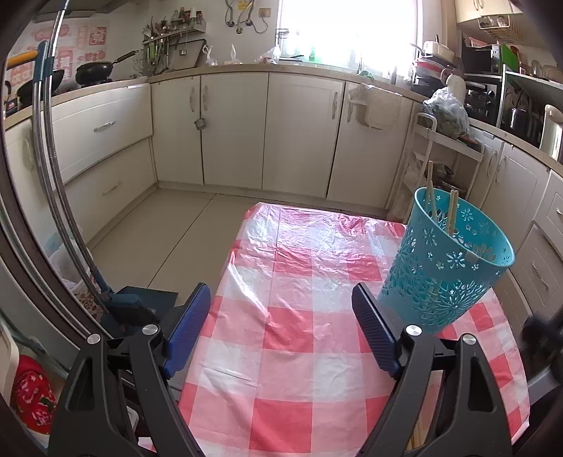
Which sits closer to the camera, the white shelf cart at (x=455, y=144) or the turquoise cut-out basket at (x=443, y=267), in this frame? the turquoise cut-out basket
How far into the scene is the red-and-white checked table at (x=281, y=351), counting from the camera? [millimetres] 202mm, roughly.
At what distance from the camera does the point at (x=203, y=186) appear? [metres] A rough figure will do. It's about 1.28m away.
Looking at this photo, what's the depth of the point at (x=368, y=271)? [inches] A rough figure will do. About 12in.
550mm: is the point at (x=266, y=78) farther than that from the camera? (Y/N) Y
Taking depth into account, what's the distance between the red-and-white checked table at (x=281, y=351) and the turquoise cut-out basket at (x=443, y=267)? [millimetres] roughly 175mm
